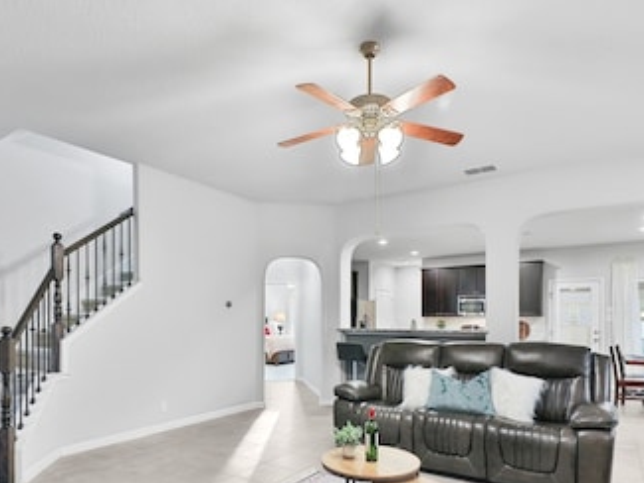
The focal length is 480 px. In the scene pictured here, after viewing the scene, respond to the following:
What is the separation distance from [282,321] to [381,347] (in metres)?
8.89

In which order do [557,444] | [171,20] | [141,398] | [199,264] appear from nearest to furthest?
[171,20] → [557,444] → [141,398] → [199,264]

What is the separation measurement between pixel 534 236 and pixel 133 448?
7075 mm

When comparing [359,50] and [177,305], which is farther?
[177,305]

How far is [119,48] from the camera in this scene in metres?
3.04

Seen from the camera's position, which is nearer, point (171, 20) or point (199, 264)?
point (171, 20)

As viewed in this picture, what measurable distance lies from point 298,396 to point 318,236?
255cm

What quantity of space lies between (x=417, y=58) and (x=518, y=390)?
262 cm

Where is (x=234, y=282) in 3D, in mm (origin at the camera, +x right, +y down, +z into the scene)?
(-1178, 605, 6363)

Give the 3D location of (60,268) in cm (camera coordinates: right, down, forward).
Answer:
(-237, 28, 427)

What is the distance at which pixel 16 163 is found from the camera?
5.45 m

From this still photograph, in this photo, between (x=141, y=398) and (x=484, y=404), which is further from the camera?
(x=141, y=398)

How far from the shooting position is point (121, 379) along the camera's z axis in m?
4.71

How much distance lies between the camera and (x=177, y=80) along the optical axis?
3435 millimetres

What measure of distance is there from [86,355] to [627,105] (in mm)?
5018

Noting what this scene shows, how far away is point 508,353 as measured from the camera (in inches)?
169

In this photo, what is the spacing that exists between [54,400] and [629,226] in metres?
8.06

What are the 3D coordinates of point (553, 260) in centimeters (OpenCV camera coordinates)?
(451, 47, 948)

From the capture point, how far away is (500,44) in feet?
9.79

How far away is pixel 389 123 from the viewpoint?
307 cm

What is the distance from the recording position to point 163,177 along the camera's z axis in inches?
218

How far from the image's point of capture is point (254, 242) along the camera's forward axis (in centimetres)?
681

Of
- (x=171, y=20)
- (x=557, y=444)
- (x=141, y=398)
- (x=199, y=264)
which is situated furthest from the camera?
(x=199, y=264)
